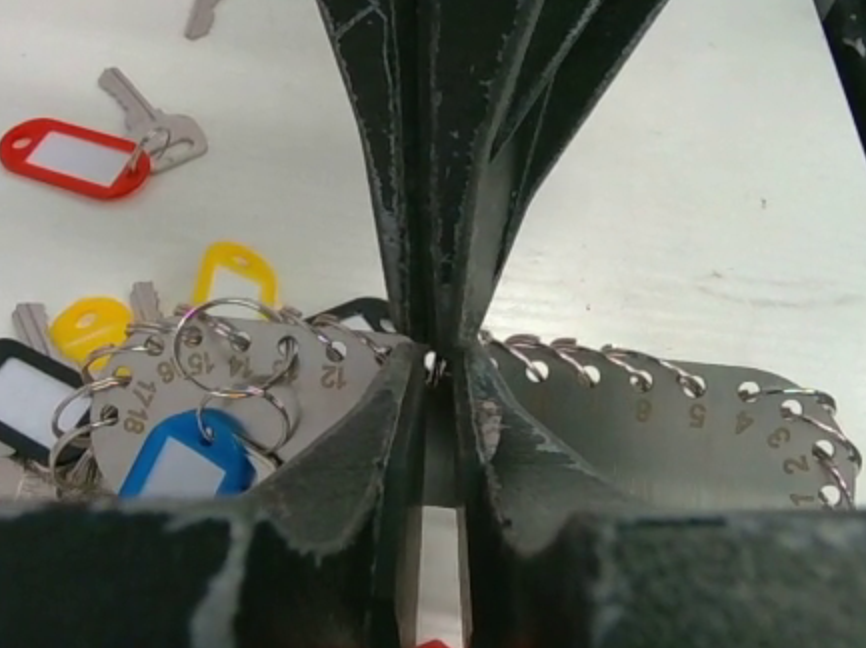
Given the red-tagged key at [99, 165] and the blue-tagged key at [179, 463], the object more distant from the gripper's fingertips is the red-tagged key.
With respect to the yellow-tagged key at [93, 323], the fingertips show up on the right side of the frame.
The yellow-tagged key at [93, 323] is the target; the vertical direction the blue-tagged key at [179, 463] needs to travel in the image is up.
